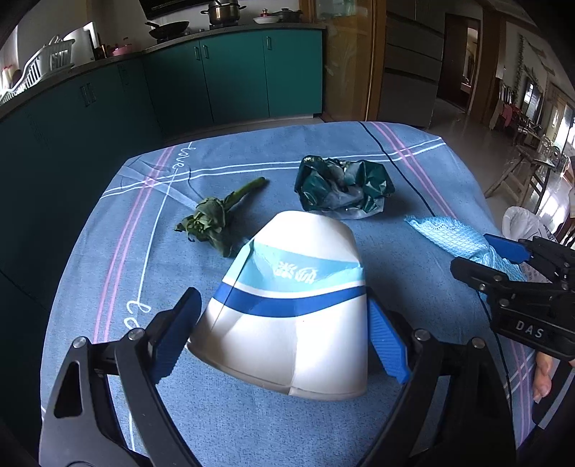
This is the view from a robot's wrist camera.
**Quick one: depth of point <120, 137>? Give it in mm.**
838

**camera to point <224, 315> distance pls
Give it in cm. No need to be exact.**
9

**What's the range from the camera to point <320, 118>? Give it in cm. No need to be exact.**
158

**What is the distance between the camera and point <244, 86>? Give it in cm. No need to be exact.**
129

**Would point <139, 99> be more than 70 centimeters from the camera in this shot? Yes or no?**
yes

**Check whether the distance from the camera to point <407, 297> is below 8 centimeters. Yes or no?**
no

